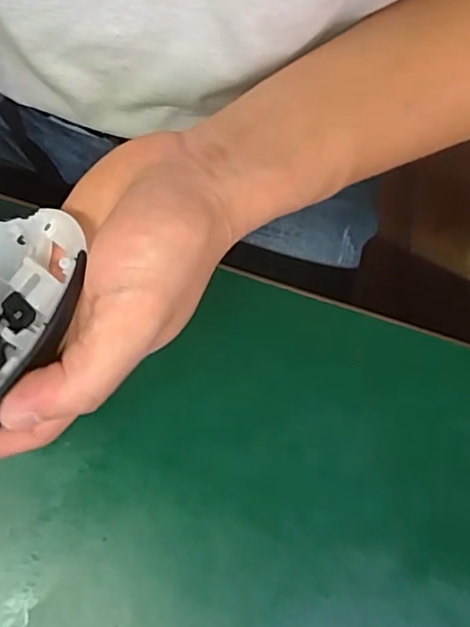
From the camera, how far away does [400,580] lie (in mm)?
336

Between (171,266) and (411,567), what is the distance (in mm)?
207

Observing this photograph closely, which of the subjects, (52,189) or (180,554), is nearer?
(180,554)

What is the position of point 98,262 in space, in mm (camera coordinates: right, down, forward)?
(-53, -20, 227)

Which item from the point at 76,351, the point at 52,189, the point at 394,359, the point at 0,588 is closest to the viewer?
the point at 76,351

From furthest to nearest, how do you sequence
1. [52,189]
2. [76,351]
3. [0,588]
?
[52,189] → [0,588] → [76,351]

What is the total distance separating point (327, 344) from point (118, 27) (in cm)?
20.5

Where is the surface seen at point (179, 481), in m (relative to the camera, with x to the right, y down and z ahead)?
(-0.031, 0.082, 0.331)

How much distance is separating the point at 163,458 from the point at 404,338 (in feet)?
0.480

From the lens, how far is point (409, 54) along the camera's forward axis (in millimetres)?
276

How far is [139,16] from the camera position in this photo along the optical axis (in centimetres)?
27.4

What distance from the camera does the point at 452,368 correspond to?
1.180 feet

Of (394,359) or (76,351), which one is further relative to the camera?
(394,359)

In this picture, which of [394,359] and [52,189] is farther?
[52,189]

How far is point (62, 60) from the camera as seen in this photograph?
308mm

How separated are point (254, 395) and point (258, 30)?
190mm

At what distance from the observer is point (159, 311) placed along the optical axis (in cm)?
22.2

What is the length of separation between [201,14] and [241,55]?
0.098 feet

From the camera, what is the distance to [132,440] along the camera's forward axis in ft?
1.082

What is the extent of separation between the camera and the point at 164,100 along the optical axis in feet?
1.071

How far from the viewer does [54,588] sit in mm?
310

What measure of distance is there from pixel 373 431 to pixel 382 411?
0.039 feet

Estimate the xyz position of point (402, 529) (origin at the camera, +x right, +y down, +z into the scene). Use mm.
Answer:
(78, 101, 339)
